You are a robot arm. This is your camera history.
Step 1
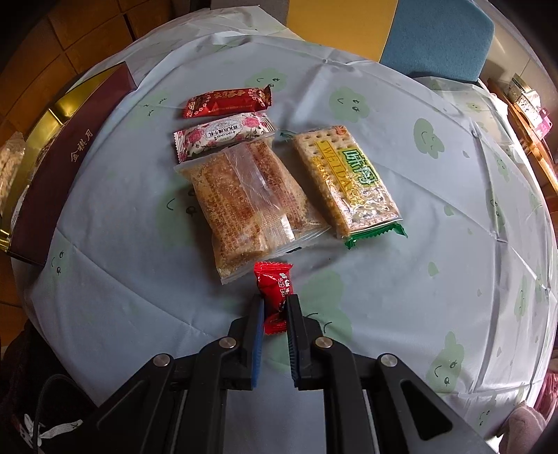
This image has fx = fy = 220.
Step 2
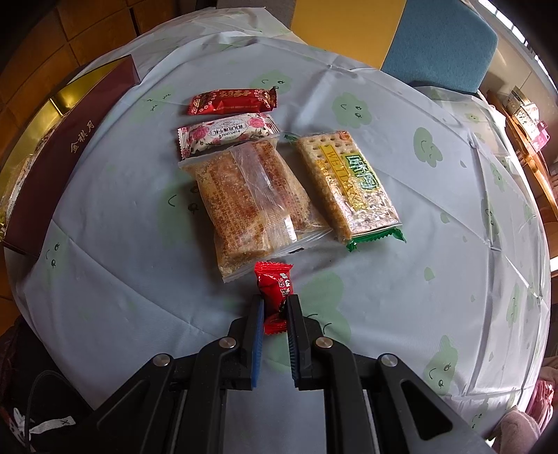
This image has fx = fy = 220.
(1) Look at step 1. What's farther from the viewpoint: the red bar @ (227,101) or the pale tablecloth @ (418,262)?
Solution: the red bar
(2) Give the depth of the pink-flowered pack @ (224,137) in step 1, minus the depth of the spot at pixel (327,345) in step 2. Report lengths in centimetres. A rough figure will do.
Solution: 7 cm
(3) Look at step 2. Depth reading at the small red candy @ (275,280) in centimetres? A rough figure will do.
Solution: 12 cm
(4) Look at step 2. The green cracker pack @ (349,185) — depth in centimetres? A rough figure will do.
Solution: 13 cm
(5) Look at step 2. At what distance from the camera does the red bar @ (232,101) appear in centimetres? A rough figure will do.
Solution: 16 cm
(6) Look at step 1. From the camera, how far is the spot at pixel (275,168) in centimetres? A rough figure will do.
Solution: 13 cm
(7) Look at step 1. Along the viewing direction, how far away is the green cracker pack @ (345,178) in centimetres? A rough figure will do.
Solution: 13 cm
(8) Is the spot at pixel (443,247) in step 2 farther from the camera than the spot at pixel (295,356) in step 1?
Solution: yes
